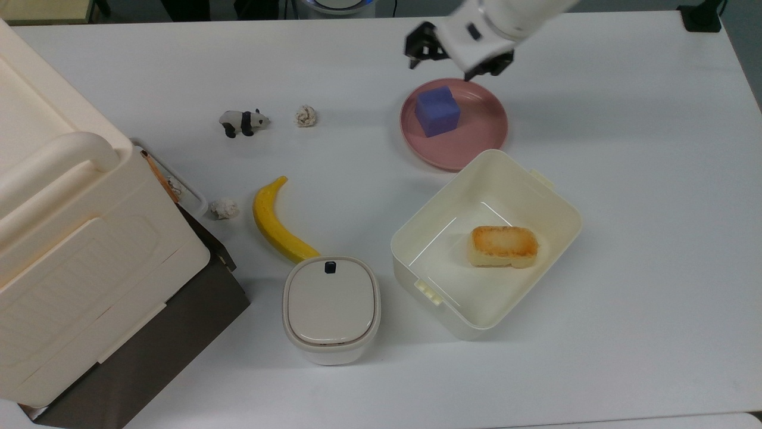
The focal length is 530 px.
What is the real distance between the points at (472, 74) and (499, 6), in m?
0.221
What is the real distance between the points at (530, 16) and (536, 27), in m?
0.037
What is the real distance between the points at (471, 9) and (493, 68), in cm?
18.1
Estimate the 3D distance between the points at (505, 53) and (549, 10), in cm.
19.0
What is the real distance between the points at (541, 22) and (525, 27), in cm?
1.8
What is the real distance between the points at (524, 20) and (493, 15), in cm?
3.5
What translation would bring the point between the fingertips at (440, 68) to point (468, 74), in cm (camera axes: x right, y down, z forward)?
4.4, 0.9, 0.1
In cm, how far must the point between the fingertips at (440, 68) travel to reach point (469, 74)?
4.7
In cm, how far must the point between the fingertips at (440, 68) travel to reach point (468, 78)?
4.7
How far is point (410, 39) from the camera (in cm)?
75.2
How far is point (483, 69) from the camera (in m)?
0.781
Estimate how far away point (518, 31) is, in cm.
60.4
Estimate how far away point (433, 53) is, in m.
0.748
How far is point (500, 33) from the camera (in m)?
0.614
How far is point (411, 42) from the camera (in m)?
0.752
